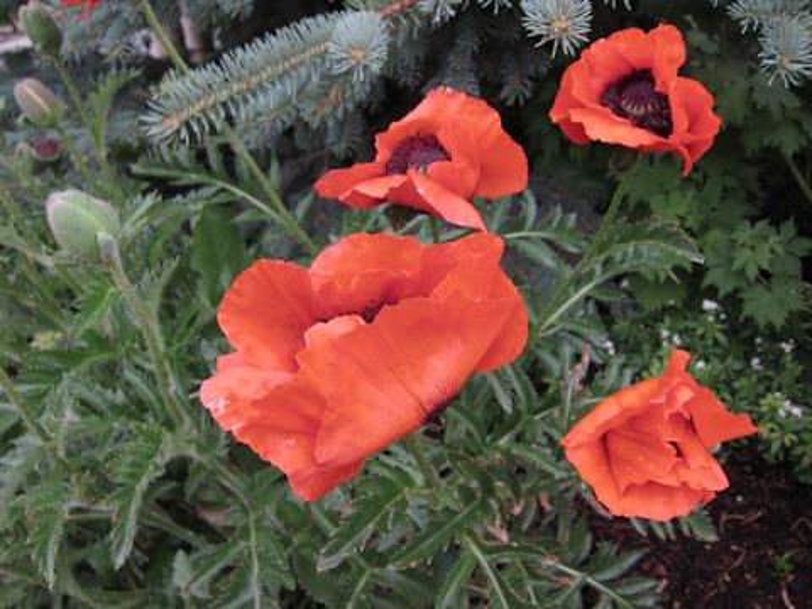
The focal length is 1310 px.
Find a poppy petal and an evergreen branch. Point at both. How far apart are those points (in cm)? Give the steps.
Poppy petal: pixel (401, 371), depth ≈ 43.8 cm
Evergreen branch: pixel (239, 80), depth ≈ 64.7 cm
Gap across the image ≈ 15.5 cm
Depth gap = 64.7 − 43.8 = 20.9 cm
Distance = √(gap across the image² + depth gap²) = √(15.5² + 20.9²) = 26.0 cm
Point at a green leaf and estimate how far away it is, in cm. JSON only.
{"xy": [136, 484], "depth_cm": 58.2}
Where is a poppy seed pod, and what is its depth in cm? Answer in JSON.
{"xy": [80, 224], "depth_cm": 53.2}
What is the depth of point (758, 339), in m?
0.861
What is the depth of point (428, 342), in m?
0.435
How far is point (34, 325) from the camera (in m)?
0.813
